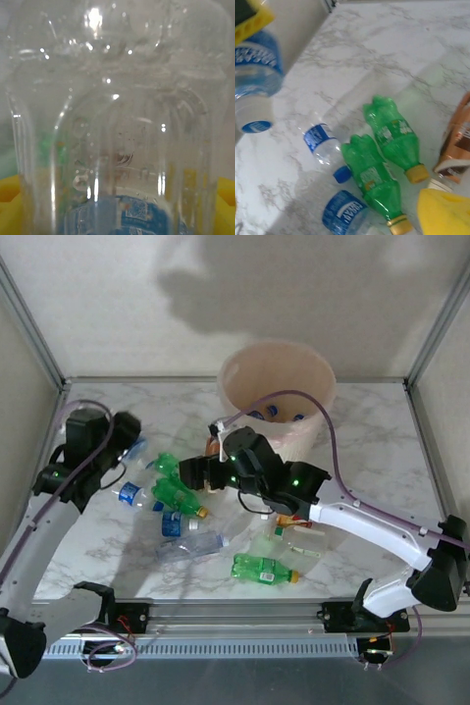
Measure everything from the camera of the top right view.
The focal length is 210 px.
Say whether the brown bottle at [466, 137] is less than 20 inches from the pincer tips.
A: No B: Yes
B
